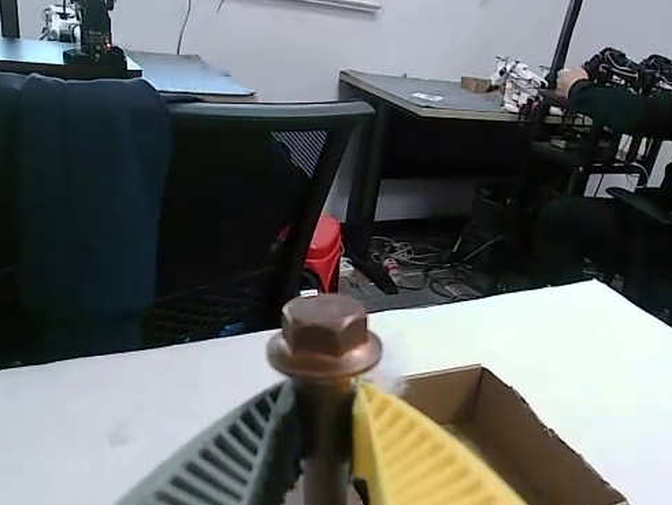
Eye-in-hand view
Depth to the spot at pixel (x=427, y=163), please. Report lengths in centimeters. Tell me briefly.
251.4 cm from the camera.
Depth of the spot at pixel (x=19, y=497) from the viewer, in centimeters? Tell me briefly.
Roughly 36.7 cm.
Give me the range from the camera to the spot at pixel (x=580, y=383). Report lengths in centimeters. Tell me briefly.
Approximately 54.7 cm.
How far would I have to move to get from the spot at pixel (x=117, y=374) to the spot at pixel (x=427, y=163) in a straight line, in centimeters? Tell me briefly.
That's roughly 215.6 cm.
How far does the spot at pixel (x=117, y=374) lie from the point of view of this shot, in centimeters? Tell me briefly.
47.8 cm or so.
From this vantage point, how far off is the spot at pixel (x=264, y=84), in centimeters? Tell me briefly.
I'd estimate 220.3 cm.
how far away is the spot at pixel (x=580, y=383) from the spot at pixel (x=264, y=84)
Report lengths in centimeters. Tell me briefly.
Around 186.3 cm.
